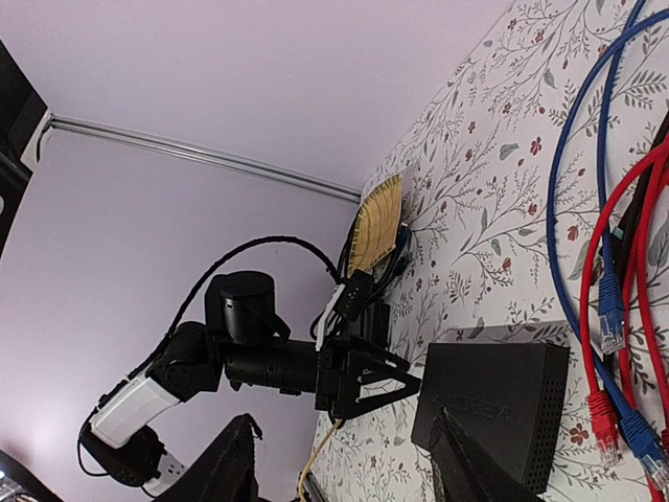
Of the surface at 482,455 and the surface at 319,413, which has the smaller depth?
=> the surface at 482,455
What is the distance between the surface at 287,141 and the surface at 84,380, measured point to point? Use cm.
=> about 76.7 cm
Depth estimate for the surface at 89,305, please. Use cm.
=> about 72.7 cm
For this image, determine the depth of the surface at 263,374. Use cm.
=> about 35.3 cm
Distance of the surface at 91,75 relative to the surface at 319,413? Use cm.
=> about 96.4 cm
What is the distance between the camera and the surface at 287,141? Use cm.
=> about 79.3 cm
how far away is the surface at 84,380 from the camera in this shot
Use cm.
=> about 68.0 cm
